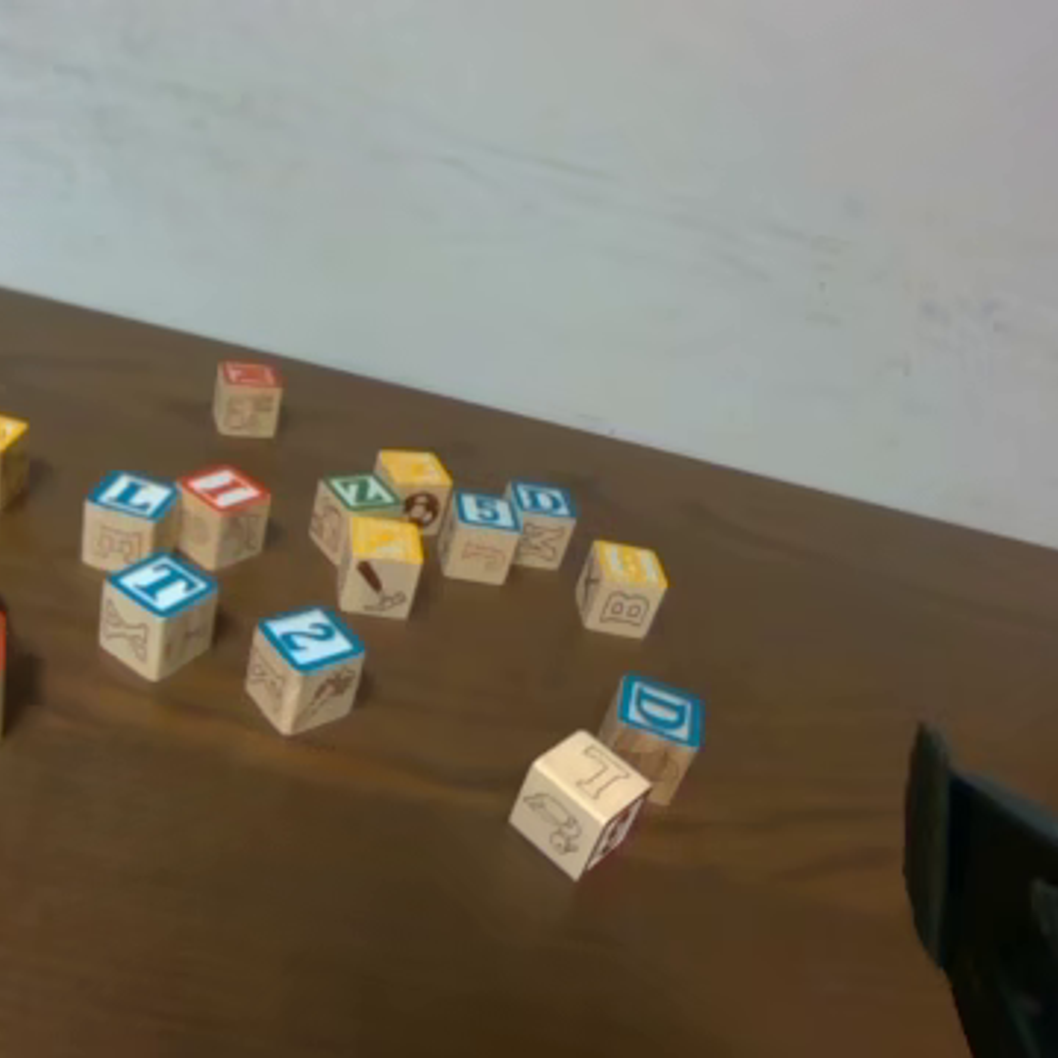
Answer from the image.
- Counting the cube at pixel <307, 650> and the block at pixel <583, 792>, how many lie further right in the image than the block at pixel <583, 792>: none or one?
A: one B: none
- B
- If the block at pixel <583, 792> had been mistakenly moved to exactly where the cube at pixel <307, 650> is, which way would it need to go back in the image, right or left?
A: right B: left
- A
